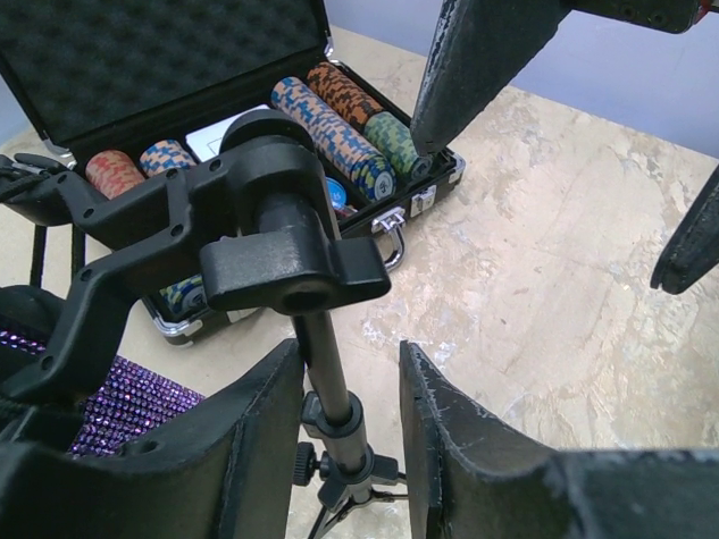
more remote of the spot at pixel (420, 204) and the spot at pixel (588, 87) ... spot at pixel (588, 87)
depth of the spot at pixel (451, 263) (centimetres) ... 43
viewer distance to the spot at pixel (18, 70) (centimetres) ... 40
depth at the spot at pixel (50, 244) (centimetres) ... 43
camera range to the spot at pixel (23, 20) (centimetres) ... 39
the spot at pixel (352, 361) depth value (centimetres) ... 38
